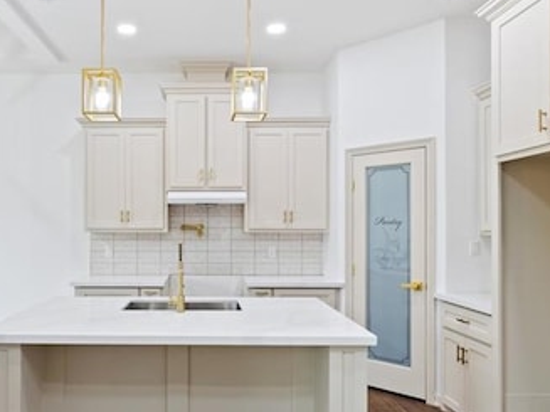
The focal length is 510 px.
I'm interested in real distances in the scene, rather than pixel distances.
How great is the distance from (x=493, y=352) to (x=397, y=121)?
2.04 metres

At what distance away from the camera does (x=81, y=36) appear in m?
4.29

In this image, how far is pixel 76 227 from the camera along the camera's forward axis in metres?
5.16

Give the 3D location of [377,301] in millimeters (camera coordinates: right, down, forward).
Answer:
(866, 847, 4651)

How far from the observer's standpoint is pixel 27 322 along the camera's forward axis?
8.21 ft

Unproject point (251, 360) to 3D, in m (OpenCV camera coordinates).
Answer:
(-0.14, 0.85, 2.78)

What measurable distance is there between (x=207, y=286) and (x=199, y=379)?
95.0 inches

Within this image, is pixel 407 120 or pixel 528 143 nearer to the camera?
pixel 528 143

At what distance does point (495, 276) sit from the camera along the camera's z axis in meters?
3.42

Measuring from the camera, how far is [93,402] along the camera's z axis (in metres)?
2.65

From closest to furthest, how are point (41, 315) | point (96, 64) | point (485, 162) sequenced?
point (41, 315)
point (485, 162)
point (96, 64)

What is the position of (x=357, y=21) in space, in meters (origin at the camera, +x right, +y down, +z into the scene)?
(0.63, -1.49, 4.34)

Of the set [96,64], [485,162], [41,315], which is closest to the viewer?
[41,315]

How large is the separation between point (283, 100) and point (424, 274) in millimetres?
2305

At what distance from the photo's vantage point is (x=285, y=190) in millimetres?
5088

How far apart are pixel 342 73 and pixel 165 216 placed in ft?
7.00

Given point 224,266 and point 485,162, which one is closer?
point 485,162

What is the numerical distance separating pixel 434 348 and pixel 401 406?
527 millimetres

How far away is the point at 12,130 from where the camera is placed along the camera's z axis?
512 centimetres

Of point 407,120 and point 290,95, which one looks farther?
point 290,95

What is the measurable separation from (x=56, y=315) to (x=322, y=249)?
3206mm

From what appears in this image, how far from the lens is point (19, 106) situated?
514cm

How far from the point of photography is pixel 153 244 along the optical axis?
5.22 m
